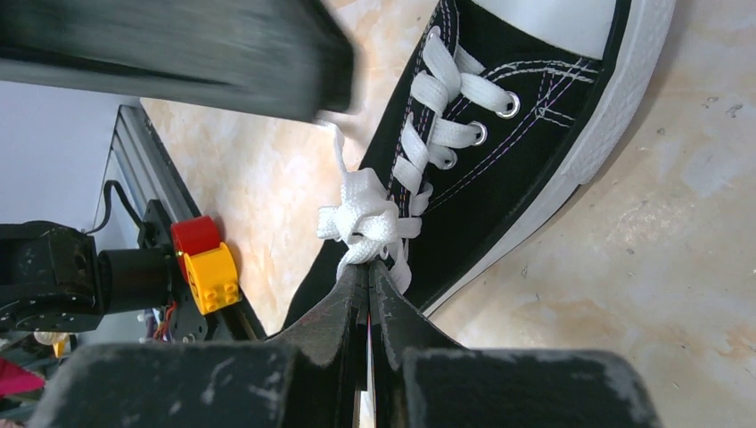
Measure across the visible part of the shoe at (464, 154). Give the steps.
True size ~ 8.5 cm
Edge pixels: (387, 109), (557, 208)
Size in pixels = sqrt((557 - 387)**2 + (208 - 109)**2) = 197 px
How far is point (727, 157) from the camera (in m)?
0.122
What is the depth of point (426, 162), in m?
0.144
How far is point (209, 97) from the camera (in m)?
0.064
